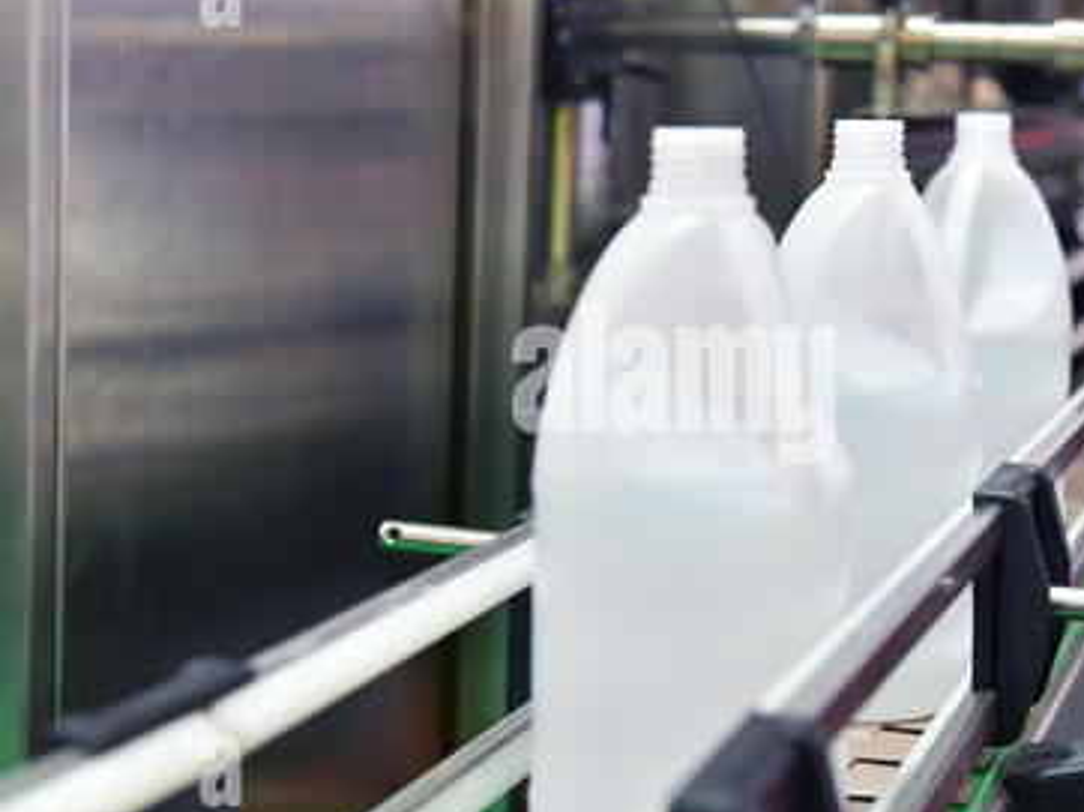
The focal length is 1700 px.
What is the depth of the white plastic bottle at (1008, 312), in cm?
131.8
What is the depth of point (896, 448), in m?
1.028
